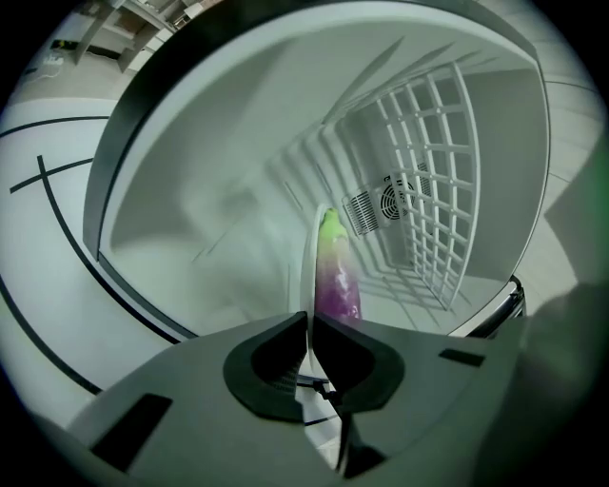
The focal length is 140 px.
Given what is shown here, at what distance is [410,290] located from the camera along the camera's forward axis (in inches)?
10.88

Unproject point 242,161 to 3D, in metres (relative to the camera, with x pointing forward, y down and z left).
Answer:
(0.203, -0.131, 0.102)

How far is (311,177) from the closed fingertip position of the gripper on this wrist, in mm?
205

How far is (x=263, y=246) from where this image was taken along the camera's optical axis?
10.83 inches

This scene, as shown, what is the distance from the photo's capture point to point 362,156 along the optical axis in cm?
21.6

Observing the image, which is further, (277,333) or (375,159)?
(375,159)

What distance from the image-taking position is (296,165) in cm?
22.1

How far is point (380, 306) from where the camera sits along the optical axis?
11.47 inches

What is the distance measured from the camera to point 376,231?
296 millimetres

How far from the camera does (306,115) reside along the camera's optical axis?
17.6cm

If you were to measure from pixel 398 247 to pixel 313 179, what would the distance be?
259 mm

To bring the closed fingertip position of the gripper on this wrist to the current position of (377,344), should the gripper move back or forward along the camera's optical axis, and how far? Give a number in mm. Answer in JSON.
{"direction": "back", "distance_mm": 51}

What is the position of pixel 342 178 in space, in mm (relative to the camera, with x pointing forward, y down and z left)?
(236, -112, -63)

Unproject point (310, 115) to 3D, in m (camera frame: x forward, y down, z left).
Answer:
(0.176, -0.191, -0.007)

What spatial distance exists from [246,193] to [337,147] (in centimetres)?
17.1

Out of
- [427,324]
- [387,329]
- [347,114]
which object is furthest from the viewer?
[427,324]

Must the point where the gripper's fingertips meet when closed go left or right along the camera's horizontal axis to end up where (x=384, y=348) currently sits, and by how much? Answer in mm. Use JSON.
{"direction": "right", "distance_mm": 30}

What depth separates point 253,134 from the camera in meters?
0.18

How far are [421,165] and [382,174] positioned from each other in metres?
0.10

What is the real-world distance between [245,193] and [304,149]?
0.404ft

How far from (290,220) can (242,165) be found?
129 millimetres

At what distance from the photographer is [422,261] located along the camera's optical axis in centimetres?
24.3

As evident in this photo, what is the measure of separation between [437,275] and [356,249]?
173 mm

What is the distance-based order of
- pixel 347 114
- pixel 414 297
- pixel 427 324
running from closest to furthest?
pixel 347 114 < pixel 427 324 < pixel 414 297

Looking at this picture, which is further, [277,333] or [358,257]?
[358,257]

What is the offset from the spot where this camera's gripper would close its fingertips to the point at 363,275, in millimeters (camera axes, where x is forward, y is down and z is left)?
(250, 34, -145)

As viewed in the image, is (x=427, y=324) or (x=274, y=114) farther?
(x=427, y=324)
